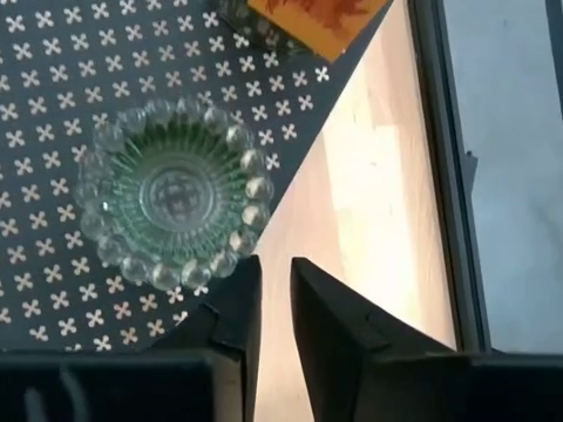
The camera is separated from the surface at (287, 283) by 12.5 inches.
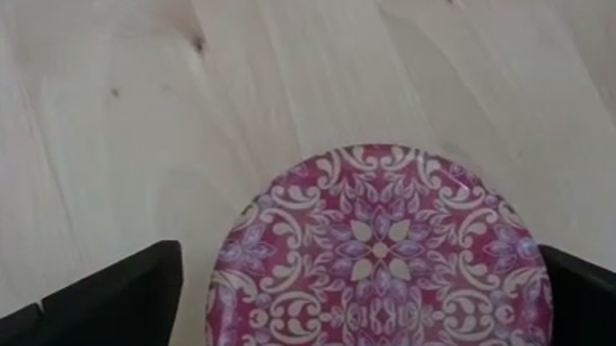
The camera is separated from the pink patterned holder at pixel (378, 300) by 3.5 inches.
